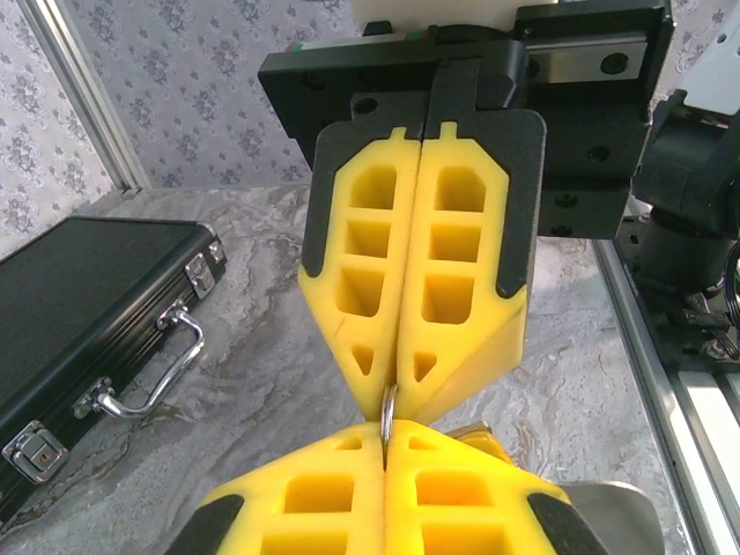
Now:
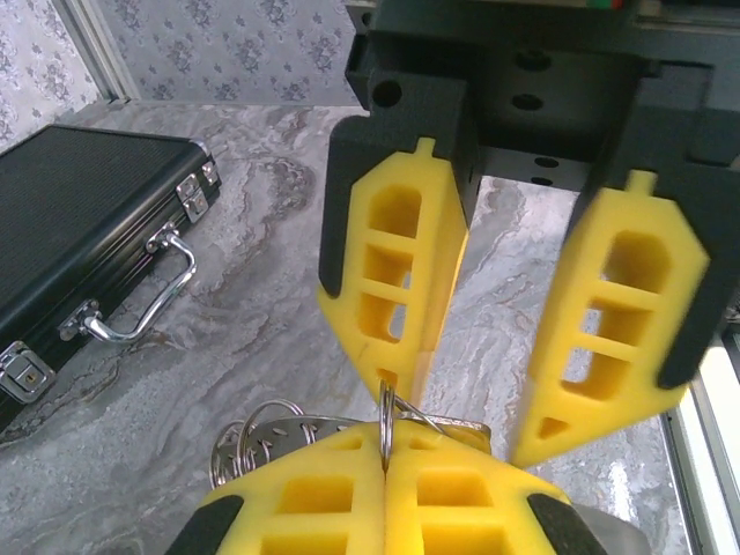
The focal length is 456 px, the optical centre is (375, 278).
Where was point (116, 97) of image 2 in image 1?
[128, 187]
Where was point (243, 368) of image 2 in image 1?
[251, 436]
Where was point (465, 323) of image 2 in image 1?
hidden
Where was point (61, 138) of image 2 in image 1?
[79, 228]
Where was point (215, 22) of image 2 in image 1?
[219, 117]
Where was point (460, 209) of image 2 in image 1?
moved
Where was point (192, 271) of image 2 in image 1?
[200, 344]
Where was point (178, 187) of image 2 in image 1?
[187, 266]
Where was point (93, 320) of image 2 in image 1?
[105, 397]
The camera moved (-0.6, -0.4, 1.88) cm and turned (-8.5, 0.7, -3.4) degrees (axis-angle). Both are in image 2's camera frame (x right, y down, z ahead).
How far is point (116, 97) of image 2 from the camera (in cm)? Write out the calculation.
Same point in image 1: (128, 187)
Lens distortion: small
With the camera's turn undone = (128, 187) rotated by (8.5, -0.7, 3.4) degrees = (118, 97)
Disparity in x = 118 - 116 = 2 px, too small to triangulate
Depth ≈ 74.0 cm
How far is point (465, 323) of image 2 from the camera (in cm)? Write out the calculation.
Same point in image 1: hidden, so can't triangulate
Depth ≈ 33.1 cm
